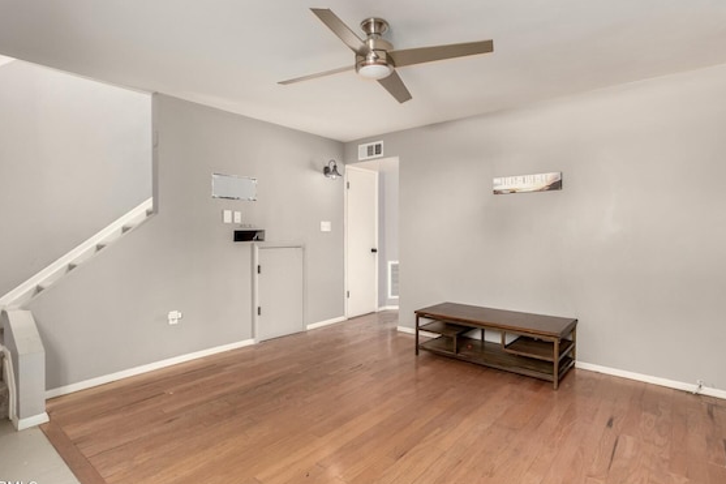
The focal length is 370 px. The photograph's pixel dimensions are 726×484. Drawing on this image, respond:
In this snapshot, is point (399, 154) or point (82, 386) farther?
point (399, 154)

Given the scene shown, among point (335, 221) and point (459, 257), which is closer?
point (459, 257)

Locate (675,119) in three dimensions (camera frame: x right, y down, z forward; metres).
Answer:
(2.69, -1.06, 3.16)

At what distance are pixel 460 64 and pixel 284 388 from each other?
3086 millimetres

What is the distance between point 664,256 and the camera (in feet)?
10.7

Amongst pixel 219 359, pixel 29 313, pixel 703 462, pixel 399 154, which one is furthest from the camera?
pixel 399 154

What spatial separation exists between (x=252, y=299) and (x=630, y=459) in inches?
148

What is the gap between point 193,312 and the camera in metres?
3.98

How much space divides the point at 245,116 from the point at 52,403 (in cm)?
330

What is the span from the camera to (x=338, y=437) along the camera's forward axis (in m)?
2.49

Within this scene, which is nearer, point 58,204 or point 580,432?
point 580,432

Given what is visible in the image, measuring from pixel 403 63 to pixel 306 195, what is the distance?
3065mm

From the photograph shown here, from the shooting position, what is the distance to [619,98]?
340cm

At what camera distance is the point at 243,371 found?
3.65 meters

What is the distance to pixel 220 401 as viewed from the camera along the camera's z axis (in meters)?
3.02

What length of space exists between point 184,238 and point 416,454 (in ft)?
9.96

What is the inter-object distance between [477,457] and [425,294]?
2640 mm

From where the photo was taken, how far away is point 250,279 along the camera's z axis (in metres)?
4.49

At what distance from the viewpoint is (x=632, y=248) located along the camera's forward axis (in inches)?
133

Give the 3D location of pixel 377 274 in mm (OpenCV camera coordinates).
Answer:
(241, 544, 6237)

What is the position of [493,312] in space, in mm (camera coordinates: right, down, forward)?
(1416, 762, 4036)

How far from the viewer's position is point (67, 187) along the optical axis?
13.9 feet

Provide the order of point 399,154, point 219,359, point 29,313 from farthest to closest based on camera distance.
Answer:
point 399,154, point 219,359, point 29,313
